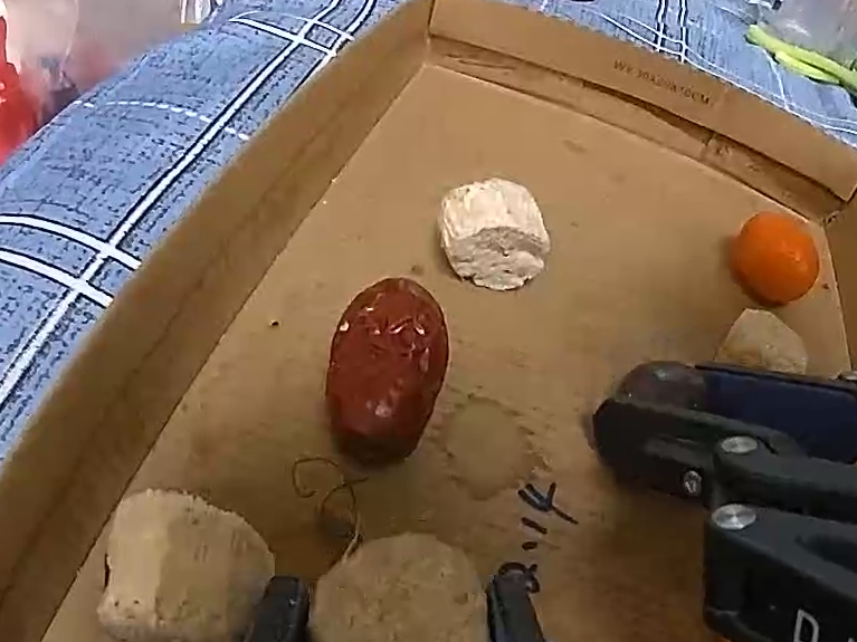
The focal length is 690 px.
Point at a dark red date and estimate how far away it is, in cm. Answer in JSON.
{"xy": [390, 346], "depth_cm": 14.5}
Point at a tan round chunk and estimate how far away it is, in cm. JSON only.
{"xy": [402, 609], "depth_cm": 10.5}
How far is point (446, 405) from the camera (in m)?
0.169
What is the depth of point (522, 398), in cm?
17.4
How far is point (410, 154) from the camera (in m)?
0.228
